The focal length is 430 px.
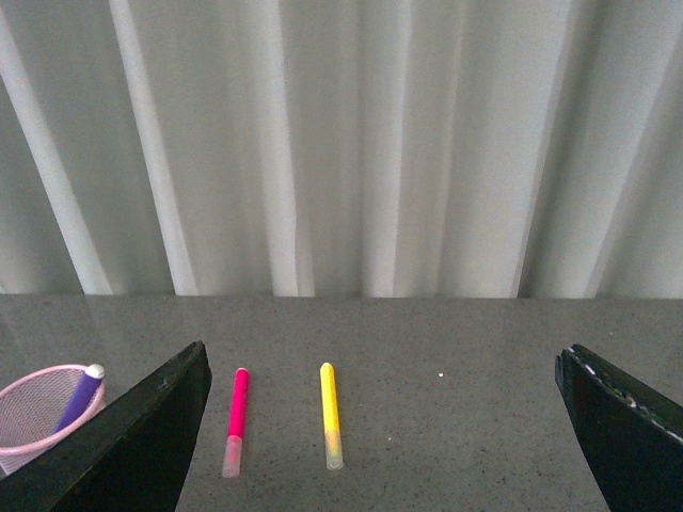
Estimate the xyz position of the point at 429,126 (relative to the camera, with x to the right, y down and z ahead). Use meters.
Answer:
(0.112, -0.173, 0.542)

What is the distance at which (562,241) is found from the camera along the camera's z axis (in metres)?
0.615

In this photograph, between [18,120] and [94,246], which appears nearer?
[18,120]

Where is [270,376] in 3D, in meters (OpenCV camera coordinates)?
(-0.085, 0.136, 0.502)

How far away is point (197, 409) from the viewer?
0.094 metres

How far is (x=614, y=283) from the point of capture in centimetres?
66.3

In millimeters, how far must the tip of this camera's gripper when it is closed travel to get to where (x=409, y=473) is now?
344

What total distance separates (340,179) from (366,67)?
149 mm

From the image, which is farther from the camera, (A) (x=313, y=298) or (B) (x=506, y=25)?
(A) (x=313, y=298)

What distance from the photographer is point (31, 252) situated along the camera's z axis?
647 mm

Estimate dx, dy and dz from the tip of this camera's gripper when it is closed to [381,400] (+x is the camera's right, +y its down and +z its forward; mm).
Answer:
(36, 131, 368)

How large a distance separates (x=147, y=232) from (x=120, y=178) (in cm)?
9.3

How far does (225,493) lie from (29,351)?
35.7 centimetres

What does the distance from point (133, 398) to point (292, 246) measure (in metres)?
0.527

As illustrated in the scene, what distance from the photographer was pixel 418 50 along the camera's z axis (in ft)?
1.577

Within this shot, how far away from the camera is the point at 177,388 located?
0.083 meters

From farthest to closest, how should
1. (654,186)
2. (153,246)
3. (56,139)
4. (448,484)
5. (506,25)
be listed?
(153,246)
(654,186)
(56,139)
(506,25)
(448,484)

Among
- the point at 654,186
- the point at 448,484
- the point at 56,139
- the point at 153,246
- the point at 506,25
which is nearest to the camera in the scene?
the point at 448,484

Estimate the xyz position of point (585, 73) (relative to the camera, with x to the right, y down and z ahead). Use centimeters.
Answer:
(29.5, -22.8, 51.0)

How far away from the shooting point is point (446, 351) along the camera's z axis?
0.539m

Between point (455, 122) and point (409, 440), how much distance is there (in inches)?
15.40

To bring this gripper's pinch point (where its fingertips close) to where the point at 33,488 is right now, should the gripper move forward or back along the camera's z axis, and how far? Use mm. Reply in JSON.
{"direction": "back", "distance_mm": 42}

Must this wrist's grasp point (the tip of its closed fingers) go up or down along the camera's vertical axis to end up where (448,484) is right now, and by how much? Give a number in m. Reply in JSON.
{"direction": "down", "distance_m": 0.180}

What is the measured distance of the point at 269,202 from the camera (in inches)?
22.82

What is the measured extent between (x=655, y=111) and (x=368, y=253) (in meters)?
0.393

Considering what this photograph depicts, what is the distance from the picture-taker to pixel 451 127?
55.5cm
